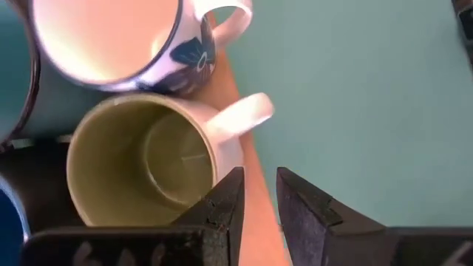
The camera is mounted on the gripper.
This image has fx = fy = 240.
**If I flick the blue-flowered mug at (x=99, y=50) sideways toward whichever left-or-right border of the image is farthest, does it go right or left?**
right

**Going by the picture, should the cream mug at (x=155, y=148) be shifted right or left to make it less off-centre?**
right

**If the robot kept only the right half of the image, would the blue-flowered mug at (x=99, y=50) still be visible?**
no

